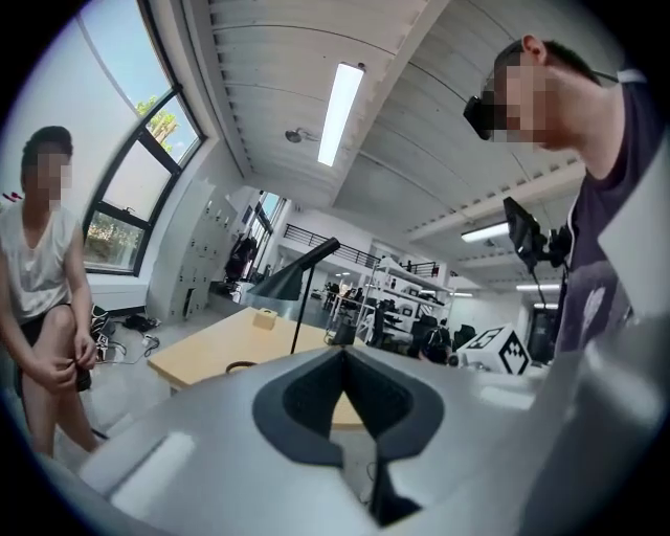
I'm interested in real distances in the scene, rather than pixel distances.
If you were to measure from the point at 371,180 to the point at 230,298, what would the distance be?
3.342 metres

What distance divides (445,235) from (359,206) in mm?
1846

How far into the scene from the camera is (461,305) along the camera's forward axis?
15.623ft

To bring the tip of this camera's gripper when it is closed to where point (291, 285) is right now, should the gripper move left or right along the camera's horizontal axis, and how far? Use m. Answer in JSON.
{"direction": "left", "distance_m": 0.144}

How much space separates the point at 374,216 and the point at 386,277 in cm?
137.5

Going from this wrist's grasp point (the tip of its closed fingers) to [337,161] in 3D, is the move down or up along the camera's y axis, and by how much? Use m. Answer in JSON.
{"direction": "up", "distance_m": 1.607}

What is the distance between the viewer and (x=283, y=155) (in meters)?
2.150

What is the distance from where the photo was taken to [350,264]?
508.3 cm

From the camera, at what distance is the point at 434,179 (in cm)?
174.2

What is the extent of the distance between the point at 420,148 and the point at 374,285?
2.407m

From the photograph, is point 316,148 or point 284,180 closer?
point 316,148

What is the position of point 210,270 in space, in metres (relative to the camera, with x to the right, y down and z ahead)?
(-2.029, 0.032, 2.111)

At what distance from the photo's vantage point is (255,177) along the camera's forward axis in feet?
9.182

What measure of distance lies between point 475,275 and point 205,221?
609.4 cm

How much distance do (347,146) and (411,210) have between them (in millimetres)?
1593

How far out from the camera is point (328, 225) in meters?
5.394

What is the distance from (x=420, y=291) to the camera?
3064 millimetres

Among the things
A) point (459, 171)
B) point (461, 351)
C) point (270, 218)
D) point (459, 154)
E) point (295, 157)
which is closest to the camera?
point (461, 351)

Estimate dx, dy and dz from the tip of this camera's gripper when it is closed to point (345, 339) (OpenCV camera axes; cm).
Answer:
(3.7, 37.8, 79.7)

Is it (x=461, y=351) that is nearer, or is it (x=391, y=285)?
(x=461, y=351)

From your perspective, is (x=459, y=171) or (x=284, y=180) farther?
(x=284, y=180)

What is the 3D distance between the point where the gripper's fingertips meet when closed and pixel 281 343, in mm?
796

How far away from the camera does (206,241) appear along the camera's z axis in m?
1.794

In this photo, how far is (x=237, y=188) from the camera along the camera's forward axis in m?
2.668

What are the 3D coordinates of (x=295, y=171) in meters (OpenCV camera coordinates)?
(-0.758, -1.729, 2.484)

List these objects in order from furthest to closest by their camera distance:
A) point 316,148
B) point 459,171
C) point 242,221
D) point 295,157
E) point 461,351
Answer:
point 242,221 > point 295,157 > point 316,148 > point 459,171 > point 461,351

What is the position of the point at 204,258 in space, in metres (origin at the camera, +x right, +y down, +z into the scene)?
(-1.916, -0.151, 1.860)
